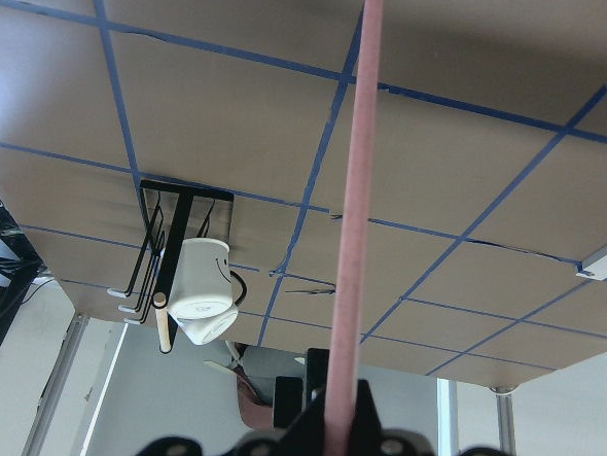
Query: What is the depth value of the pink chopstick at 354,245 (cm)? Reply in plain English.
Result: Around 14.3 centimetres.
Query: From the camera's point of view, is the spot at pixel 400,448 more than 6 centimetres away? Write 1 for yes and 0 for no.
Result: 1
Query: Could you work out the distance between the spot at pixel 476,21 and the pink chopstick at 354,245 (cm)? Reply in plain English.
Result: My estimate is 34.1 centimetres.
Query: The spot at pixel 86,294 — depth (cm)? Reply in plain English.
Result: Close to 110.1 centimetres.
